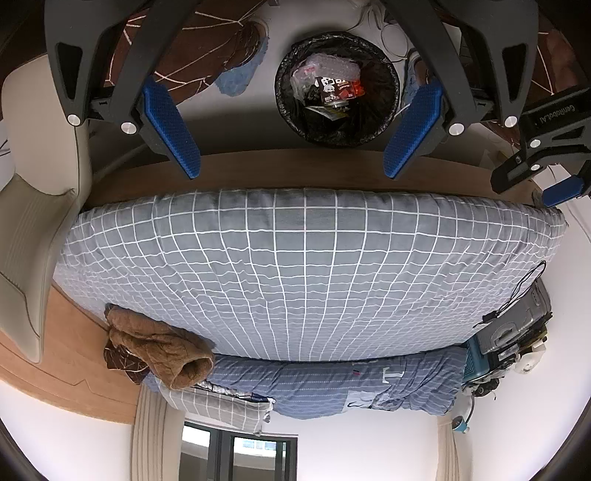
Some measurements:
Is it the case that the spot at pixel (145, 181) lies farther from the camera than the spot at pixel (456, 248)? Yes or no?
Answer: Yes.
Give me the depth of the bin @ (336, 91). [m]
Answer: ~0.518 m.
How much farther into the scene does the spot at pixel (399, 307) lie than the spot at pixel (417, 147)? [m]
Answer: ~0.464 m.
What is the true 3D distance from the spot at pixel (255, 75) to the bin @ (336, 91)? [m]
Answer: ~0.270 m.
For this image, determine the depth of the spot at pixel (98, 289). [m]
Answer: ~0.540 m.
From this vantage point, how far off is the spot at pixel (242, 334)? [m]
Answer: ~0.751 m.
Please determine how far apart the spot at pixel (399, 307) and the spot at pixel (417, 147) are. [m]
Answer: ~0.567 m.
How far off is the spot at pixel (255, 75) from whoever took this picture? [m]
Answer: ~0.573 m.
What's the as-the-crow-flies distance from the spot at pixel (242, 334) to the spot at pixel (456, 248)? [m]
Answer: ~0.711 m.
